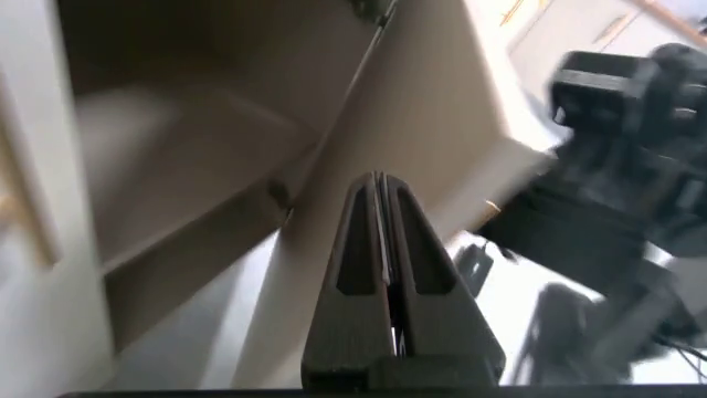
> camera to the spot at pixel (221, 338) distance pls
76.8 cm
> camera to the spot at pixel (220, 325) distance pls
78.0 cm
> camera to the spot at pixel (167, 376) distance pls
68.0 cm
